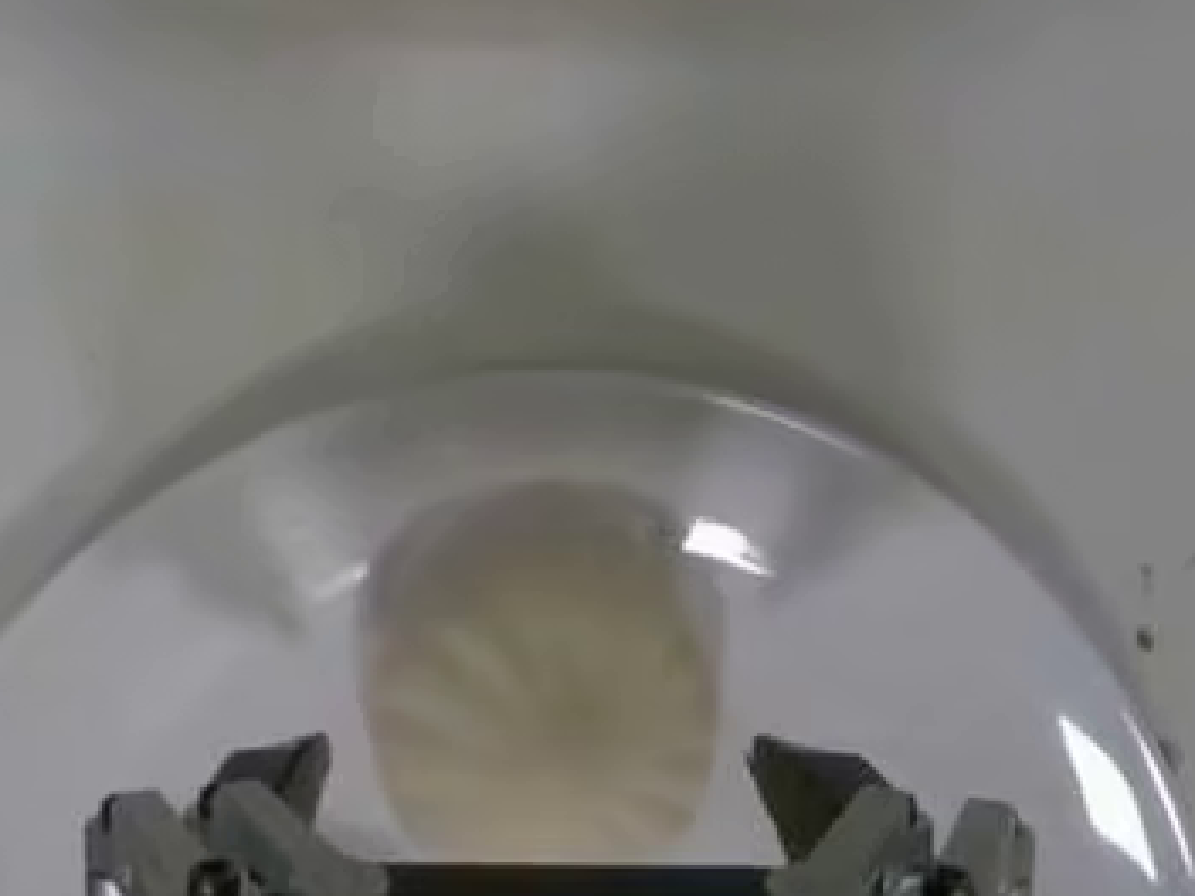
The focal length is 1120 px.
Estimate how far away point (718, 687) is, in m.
0.261
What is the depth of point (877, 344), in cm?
27.4
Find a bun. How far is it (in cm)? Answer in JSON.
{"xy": [538, 666], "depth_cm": 25.6}
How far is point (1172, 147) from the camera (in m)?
0.282
